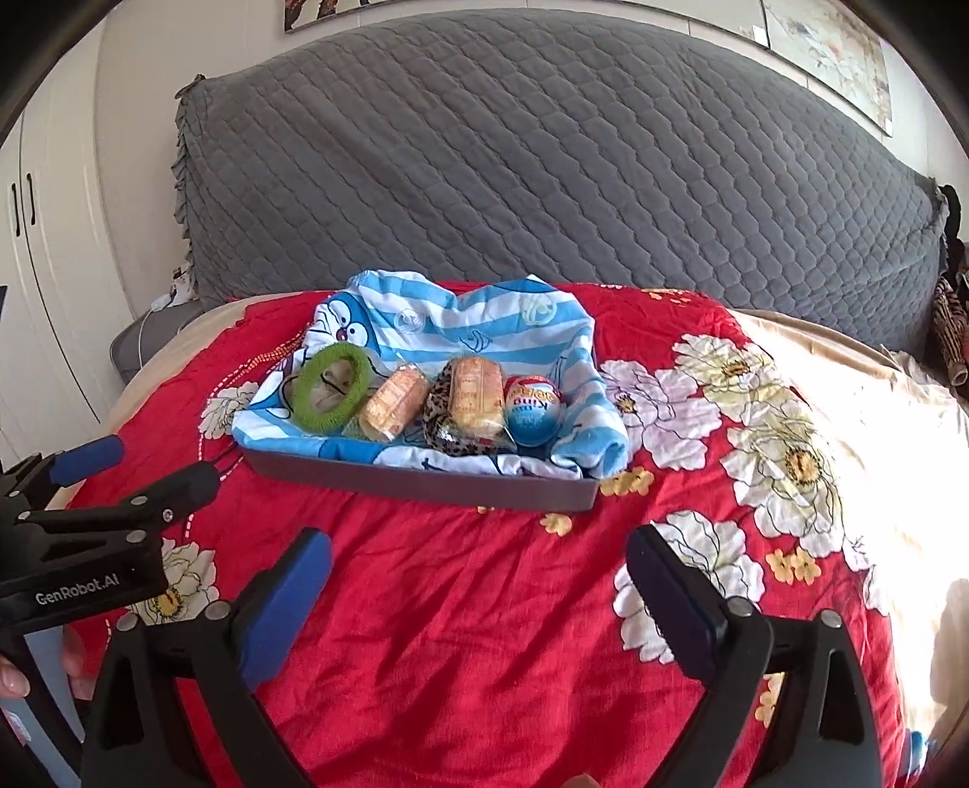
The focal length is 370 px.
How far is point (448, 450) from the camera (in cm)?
27.0
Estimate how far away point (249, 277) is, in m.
0.645
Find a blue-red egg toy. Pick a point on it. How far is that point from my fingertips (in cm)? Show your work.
Where the fingertips would meet: pixel (484, 526), depth ~ 12.9 cm
Blue-red egg toy: pixel (533, 409), depth ~ 27.8 cm
Forward = object depth - fingertip depth = 27.8 - 12.9 = 14.9 cm
Right of the fingertips ~ 3.8 cm
Down from the fingertips ~ -4.7 cm
Distance = sqrt(forward**2 + right**2 + down**2) = sqrt(14.9**2 + 3.8**2 + (-4.7)**2) = 16.1 cm
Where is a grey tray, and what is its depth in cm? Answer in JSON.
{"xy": [424, 478], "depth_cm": 25.5}
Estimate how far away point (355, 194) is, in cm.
55.5
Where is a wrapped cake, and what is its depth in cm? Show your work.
Location: (393, 403)
Edges: (377, 389), (411, 419)
Size in the image = sqrt((411 - 377)**2 + (419 - 389)**2) = 45 px
Real size ~ 3.9 cm
Distance from the camera = focal length * real size / size in the image = 370 * 3.9 / 45 = 32.1 cm
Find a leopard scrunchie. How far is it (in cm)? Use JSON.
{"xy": [446, 424], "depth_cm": 26.1}
